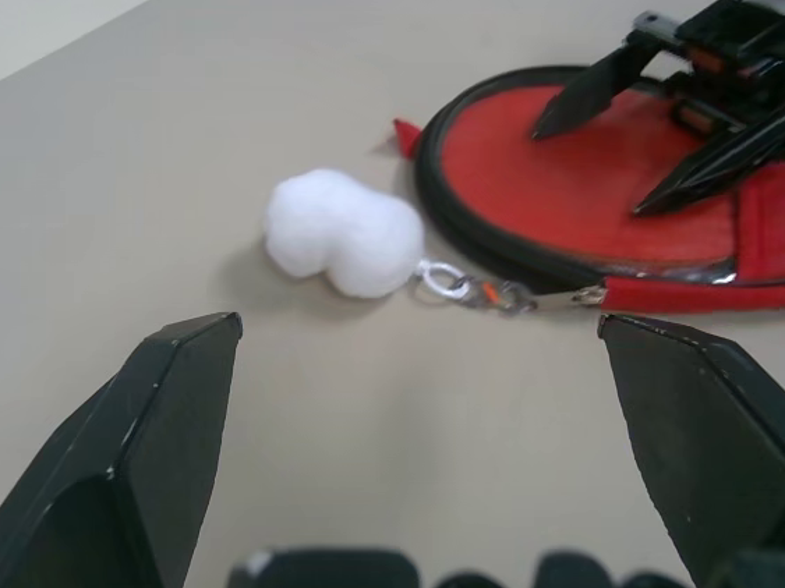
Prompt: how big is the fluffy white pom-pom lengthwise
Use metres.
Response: about 0.064 metres

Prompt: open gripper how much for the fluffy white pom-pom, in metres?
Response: about 0.040 metres

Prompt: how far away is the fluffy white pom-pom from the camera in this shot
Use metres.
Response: about 0.212 metres

